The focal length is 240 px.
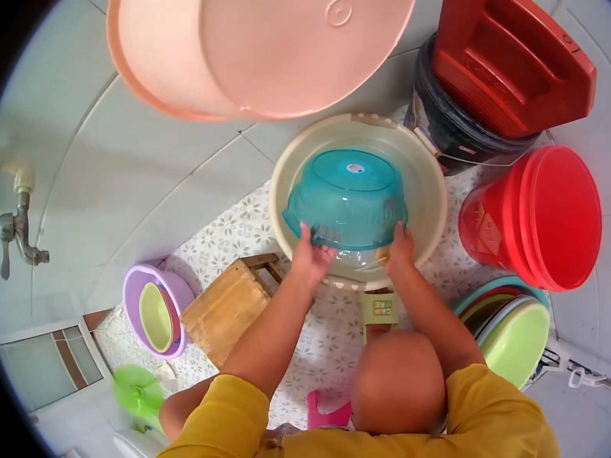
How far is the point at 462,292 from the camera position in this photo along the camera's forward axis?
60.5 centimetres

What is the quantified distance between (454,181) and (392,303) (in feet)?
1.447

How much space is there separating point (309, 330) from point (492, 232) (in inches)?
24.06

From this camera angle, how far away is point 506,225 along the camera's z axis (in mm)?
335

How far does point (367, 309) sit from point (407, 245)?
0.262 metres

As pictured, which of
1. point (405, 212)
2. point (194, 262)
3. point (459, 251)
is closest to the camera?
point (405, 212)

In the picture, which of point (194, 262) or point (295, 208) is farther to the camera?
point (194, 262)

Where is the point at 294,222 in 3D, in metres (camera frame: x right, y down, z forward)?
(-0.024, -0.014, 0.527)

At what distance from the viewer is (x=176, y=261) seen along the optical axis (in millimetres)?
828

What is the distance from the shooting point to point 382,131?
0.575 meters

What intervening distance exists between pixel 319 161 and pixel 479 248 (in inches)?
18.74

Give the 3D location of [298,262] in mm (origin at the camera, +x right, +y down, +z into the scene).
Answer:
(-13, 59, 408)

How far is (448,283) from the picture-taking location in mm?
626

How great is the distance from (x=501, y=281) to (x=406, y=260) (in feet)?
1.039

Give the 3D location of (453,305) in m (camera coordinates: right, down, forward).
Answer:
(0.463, 0.249, 0.611)

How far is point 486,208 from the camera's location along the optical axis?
44.1cm

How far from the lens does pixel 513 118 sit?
212 millimetres

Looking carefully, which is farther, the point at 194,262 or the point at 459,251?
the point at 194,262

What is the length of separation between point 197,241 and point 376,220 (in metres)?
0.634

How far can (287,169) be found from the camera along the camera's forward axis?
1.854 ft

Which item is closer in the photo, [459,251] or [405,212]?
[405,212]

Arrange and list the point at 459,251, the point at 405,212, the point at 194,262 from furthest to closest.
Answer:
the point at 194,262 > the point at 459,251 > the point at 405,212

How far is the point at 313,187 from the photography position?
49.9 cm
